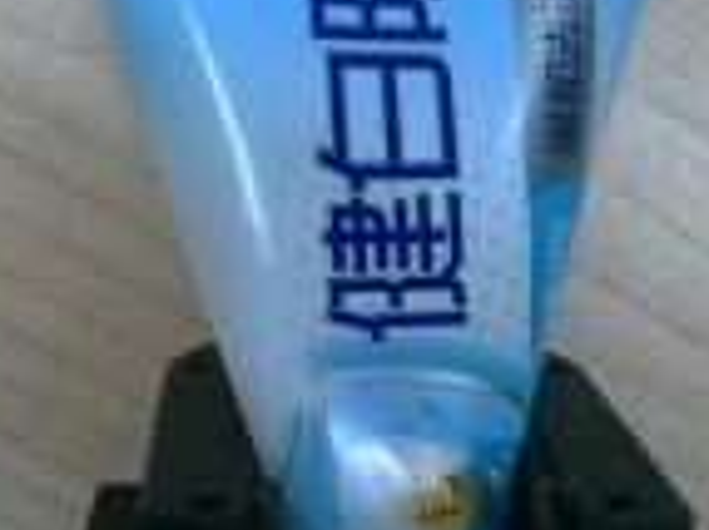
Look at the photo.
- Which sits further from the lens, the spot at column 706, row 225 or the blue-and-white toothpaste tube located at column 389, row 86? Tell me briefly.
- Looks like the spot at column 706, row 225.
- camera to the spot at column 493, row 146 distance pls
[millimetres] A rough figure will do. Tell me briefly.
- 78 mm from the camera.
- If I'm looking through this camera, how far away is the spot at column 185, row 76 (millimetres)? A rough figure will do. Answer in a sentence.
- It's roughly 76 mm from the lens.
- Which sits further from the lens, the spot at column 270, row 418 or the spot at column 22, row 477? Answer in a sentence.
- The spot at column 22, row 477 is the farther one.
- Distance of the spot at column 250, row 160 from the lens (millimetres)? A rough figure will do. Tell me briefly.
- Looks like 76 mm.
